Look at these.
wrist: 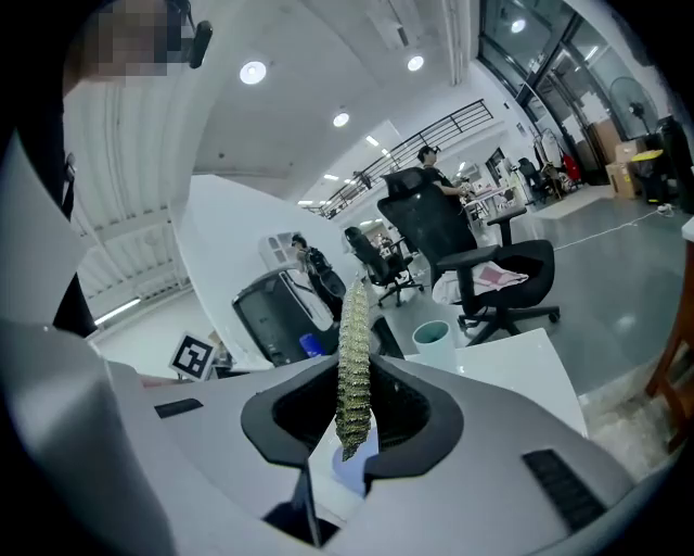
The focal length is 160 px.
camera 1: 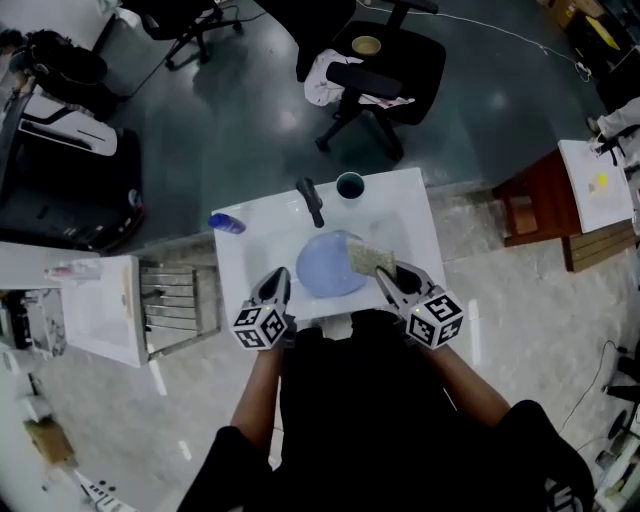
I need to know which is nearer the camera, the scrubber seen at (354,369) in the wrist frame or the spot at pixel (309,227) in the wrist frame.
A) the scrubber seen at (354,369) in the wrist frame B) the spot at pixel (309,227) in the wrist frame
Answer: A
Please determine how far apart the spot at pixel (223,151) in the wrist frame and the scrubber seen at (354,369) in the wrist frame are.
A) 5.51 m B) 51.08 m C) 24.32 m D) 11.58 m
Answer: A
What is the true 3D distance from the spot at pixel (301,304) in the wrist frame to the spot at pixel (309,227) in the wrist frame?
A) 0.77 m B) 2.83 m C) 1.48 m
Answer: B
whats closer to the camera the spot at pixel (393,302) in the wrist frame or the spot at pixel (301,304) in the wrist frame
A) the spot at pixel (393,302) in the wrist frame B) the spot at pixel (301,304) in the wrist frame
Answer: B
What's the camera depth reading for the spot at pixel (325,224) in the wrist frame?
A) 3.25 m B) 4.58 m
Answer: B
